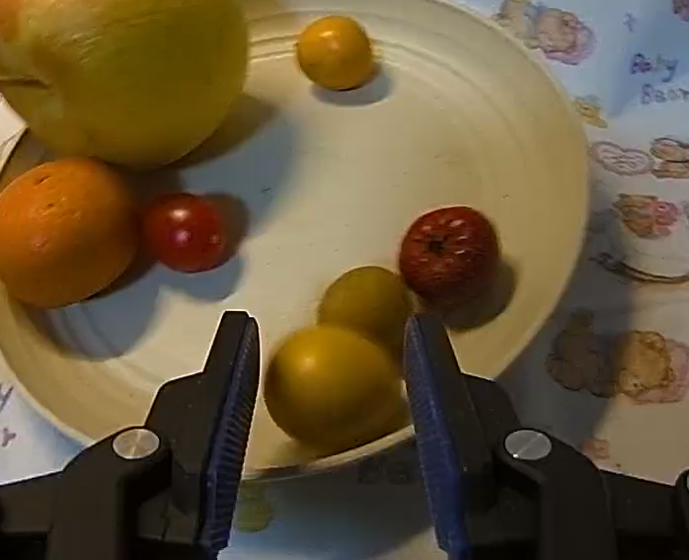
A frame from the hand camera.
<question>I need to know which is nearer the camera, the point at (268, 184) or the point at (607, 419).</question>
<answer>the point at (607, 419)</answer>
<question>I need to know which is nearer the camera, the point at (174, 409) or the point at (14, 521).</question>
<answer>the point at (14, 521)</answer>
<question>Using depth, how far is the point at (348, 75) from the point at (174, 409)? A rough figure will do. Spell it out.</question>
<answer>fifteen centimetres</answer>
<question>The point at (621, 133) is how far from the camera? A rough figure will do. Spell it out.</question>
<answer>twenty-four centimetres</answer>
